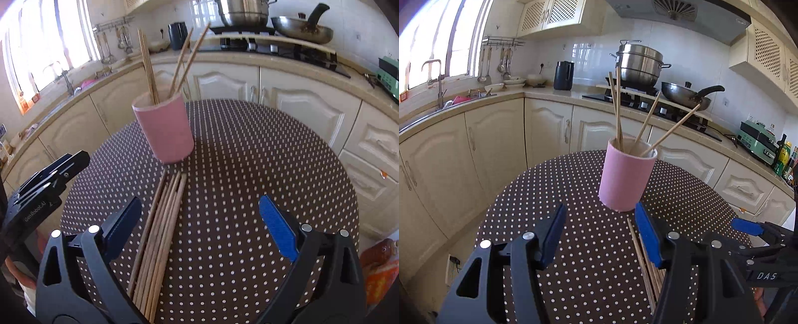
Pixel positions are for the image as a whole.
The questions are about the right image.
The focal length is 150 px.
1. Find the distance between the spot at pixel (485,203) and the camera. Give it in cm. A rough figure will do.
~81 centimeters
2. What's the depth of the table seen at (574,189) in this frame in cm? A rough figure will do.
~29 centimeters
3. Depth-wise, which is further back, the spot at pixel (666,54) or the loose chopsticks seen at (643,265)?
the spot at pixel (666,54)
